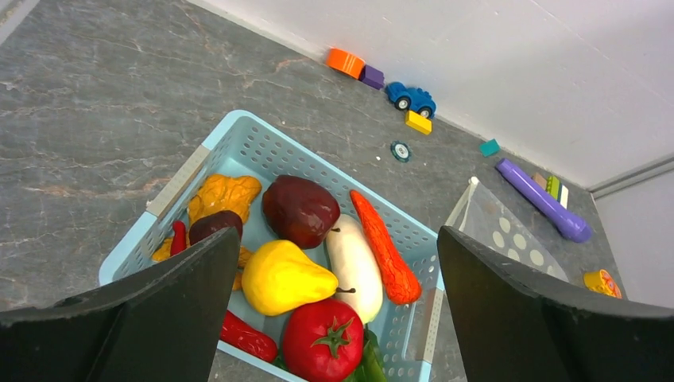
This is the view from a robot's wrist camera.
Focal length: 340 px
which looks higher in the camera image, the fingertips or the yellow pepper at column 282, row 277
The fingertips are higher in the camera image.
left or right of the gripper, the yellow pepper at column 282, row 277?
Left.
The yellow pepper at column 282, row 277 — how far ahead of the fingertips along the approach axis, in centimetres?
Something like 6.2 centimetres.
